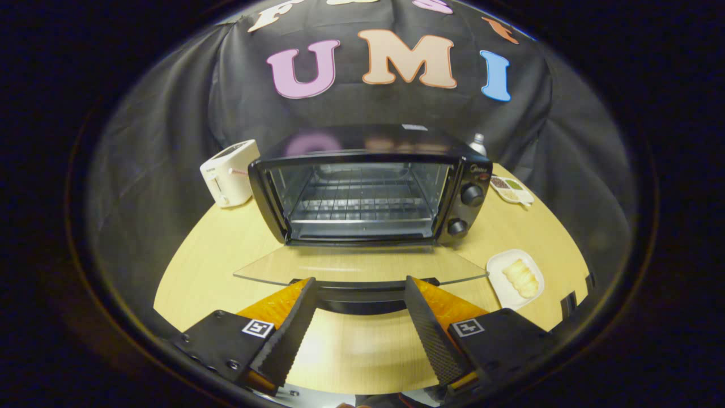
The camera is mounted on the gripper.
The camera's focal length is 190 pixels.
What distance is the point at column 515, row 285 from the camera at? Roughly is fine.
About 238mm.
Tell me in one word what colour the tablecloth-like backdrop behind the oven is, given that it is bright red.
Black
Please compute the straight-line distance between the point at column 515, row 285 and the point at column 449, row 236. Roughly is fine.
About 185mm.
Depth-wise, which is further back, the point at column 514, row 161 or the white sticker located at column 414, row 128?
The point at column 514, row 161.
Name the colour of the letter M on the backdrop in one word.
Orange
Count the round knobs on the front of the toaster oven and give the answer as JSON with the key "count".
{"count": 2}
